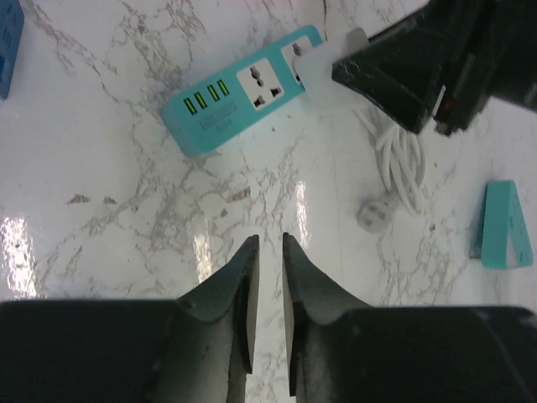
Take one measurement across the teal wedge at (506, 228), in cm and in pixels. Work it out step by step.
Real size ≈ 12.8 cm
Endpoints: (506, 180), (506, 268)
Size in pixels = 268 - 180 = 88 px
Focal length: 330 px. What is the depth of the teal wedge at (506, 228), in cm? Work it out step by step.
Depth = focal length × real size / size in pixels = 330 × 12.8 / 88 = 48.0 cm
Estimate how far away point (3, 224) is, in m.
0.21
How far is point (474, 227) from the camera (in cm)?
48.5
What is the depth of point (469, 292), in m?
0.49
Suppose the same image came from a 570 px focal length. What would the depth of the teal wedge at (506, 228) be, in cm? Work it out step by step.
Depth = focal length × real size / size in pixels = 570 × 12.8 / 88 = 82.9 cm
